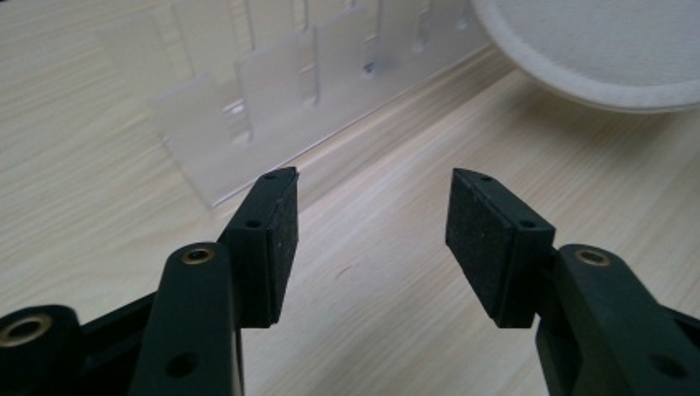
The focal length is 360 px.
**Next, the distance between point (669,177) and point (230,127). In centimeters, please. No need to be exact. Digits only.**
22

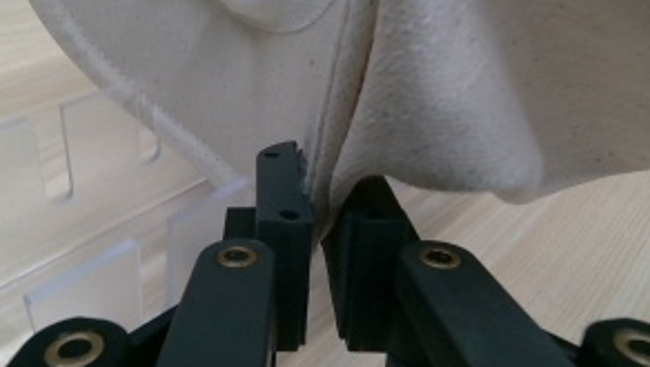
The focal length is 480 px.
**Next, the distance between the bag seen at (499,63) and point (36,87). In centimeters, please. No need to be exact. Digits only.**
26

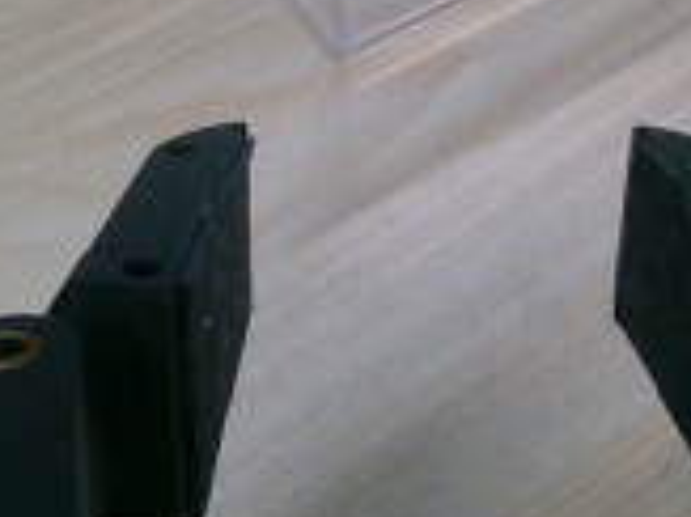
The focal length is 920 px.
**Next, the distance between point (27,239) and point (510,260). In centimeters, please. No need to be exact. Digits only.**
8

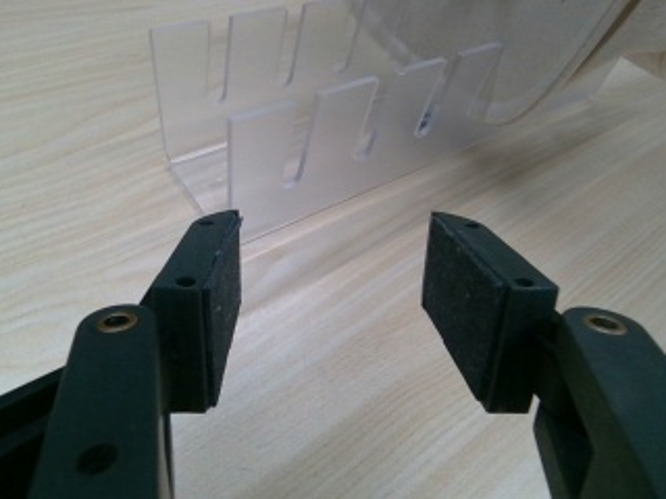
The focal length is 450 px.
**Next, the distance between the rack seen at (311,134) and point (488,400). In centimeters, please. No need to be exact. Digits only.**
12

